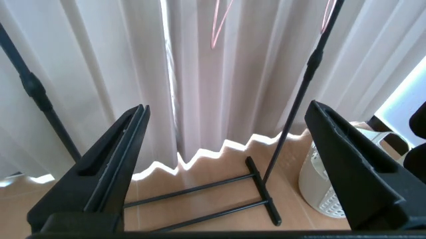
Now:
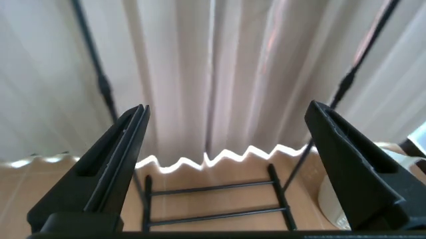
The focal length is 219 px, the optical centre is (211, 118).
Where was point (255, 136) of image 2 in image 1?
[229, 129]
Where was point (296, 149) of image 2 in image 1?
[271, 137]
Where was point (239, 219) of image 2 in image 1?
[222, 219]
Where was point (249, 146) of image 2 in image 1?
[225, 140]
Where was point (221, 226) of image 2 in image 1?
[204, 229]
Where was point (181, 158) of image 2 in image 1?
[153, 162]
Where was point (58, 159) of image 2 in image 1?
[8, 182]
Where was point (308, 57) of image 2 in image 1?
[273, 40]
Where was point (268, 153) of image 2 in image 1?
[244, 144]
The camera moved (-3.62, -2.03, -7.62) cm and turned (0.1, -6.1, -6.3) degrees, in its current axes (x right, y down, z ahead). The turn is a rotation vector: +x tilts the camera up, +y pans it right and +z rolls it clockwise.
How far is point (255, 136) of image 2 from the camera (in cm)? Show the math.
In image 1: (229, 129)
Lens distortion: small
Without the rotation = (229, 129) rotated by (-0.1, 6.1, 6.3) degrees = (251, 133)
Disparity in x = 251 - 255 = -4 px, too small to triangulate
Depth ≈ 133.3 cm
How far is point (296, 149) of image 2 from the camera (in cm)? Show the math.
In image 1: (271, 137)
Lens distortion: small
Without the rotation = (271, 137) rotated by (-0.1, 6.1, 6.3) degrees = (294, 146)
Disparity in y = 146 - 149 = -3 px, too small to triangulate
Depth ≈ 144.2 cm
